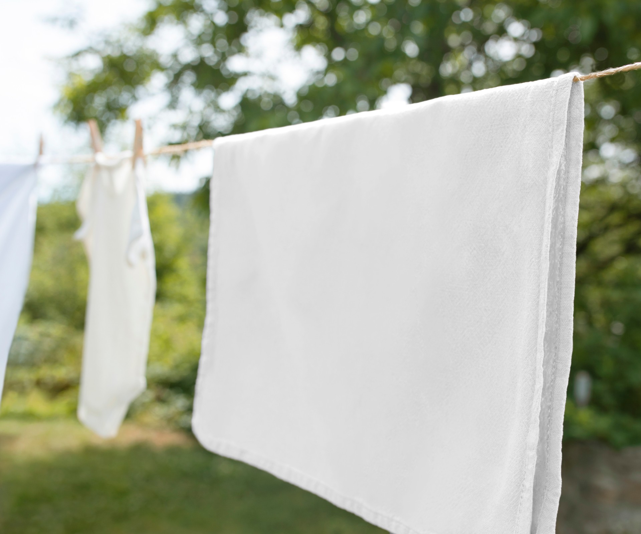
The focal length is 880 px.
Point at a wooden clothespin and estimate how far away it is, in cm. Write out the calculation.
Position in the image: (138, 143)
Opposite edges: (135, 166), (139, 118)
Span in the image = sqrt((139 - 135)**2 + (166 - 118)**2) = 48 px
Actual span ~ 7.0 cm
Depth = focal length * actual span / span in the image = 880 * 7.0 / 48 = 128.3 cm
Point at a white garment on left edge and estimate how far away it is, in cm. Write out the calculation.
Position in the image: (116, 292)
Opposite edges: (110, 437), (118, 161)
Span in the image = sqrt((118 - 110)**2 + (437 - 161)**2) = 276 px
Actual span ~ 42.2 cm
Depth = focal length * actual span / span in the image = 880 * 42.2 / 276 = 134.6 cm
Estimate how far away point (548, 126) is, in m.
0.879
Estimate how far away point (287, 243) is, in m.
1.070
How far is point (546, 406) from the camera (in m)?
0.897
